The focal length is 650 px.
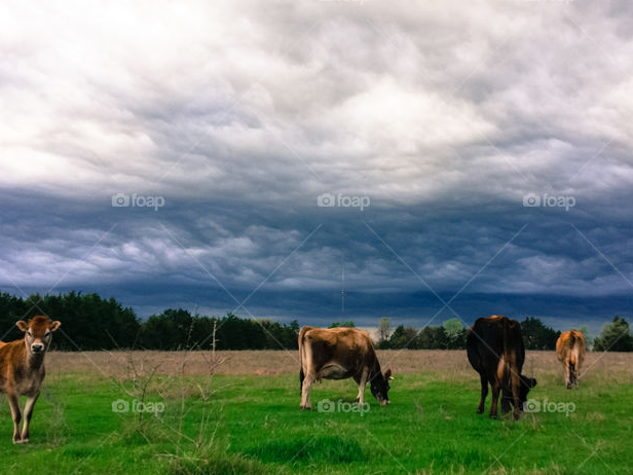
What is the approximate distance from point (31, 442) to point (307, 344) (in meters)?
8.89

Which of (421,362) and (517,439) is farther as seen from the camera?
(421,362)

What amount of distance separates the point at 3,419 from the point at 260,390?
387 inches

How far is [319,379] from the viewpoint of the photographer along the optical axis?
21294 millimetres

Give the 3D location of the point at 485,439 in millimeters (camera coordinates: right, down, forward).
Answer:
(3658, 4374, 14098)

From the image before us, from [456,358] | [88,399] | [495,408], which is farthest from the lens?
[456,358]

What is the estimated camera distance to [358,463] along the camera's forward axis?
37.8 ft

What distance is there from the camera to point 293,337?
254 ft

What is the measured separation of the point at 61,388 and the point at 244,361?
2222 centimetres

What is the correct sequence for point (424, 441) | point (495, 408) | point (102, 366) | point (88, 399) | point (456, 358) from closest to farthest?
point (424, 441) → point (495, 408) → point (88, 399) → point (102, 366) → point (456, 358)

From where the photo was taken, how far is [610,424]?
16632 millimetres

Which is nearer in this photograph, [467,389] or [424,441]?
[424,441]

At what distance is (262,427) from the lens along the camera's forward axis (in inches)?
619

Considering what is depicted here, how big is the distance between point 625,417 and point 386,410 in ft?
21.6

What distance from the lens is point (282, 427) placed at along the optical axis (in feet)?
51.4

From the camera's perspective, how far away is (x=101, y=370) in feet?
114

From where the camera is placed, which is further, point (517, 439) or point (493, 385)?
point (493, 385)

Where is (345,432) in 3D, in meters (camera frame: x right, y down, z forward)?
(0.67, 4.43, 14.83)

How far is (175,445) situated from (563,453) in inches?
288

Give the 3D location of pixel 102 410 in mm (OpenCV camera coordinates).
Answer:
(-6428, 5211, 19711)

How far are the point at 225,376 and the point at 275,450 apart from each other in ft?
69.0

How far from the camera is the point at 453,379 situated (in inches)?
1186

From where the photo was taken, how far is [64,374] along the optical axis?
3258 cm
